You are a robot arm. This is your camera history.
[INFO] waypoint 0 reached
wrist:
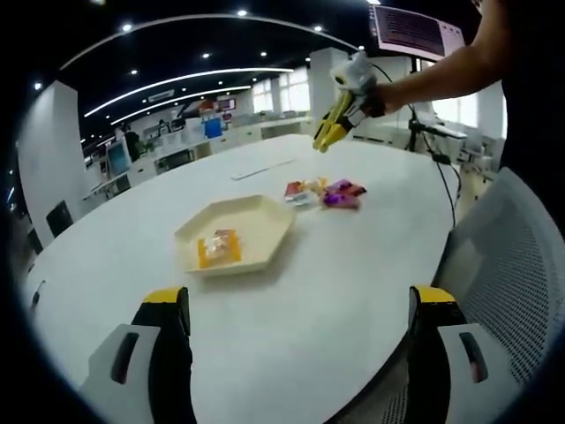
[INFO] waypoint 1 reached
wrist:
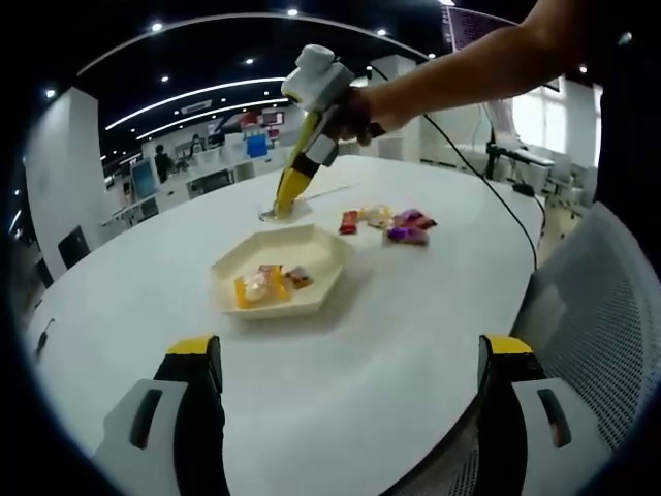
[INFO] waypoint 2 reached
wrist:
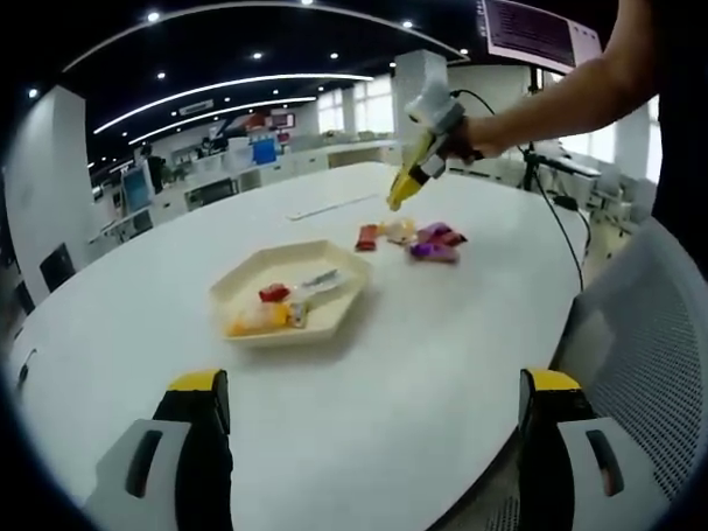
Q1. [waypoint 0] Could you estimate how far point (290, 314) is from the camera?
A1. ~18.9 cm

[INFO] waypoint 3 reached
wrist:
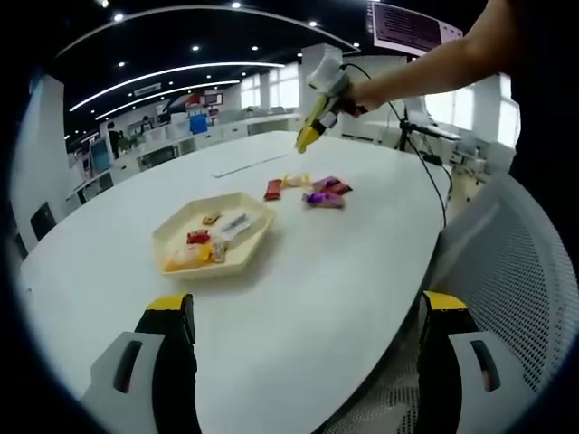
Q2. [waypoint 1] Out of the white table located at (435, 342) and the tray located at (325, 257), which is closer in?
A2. the white table

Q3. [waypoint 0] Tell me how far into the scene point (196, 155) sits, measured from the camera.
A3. ~283.5 cm

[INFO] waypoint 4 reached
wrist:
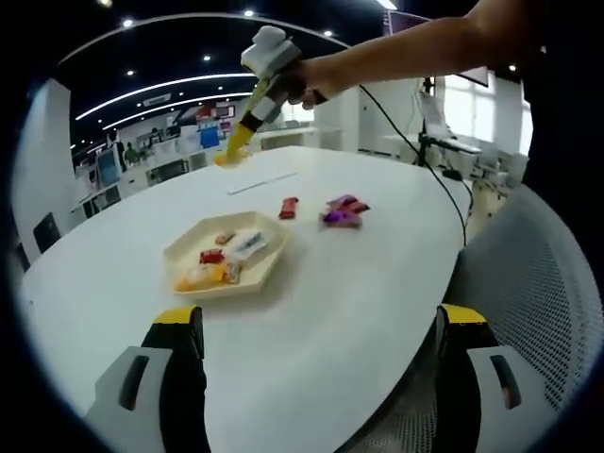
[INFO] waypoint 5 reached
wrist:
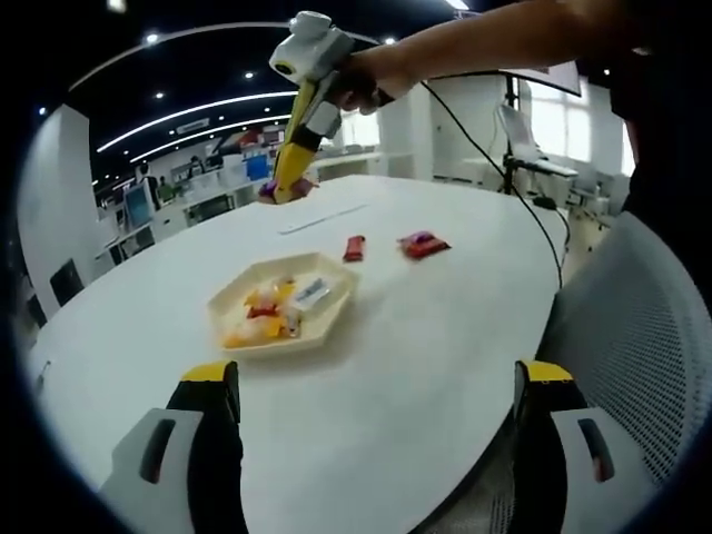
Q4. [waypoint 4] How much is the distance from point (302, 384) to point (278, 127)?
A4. ~511.3 cm

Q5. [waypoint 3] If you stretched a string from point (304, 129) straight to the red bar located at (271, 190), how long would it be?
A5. ~15.7 cm

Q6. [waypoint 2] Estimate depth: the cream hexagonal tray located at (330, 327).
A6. ~23.6 cm

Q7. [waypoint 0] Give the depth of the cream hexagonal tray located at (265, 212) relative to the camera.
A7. ~37.4 cm

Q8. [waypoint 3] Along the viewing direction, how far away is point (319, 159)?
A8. ~66.0 cm

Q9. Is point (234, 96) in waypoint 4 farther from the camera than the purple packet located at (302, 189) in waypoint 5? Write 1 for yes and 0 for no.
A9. 1

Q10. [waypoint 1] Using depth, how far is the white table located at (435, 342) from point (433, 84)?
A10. ~29.1 cm

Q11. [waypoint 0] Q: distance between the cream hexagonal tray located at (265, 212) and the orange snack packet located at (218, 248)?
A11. ~13.5 cm

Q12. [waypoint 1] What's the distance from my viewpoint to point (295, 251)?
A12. ~36.9 cm

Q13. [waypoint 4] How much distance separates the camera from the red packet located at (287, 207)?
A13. ~43.9 cm

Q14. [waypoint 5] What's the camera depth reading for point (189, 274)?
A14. ~43.8 cm

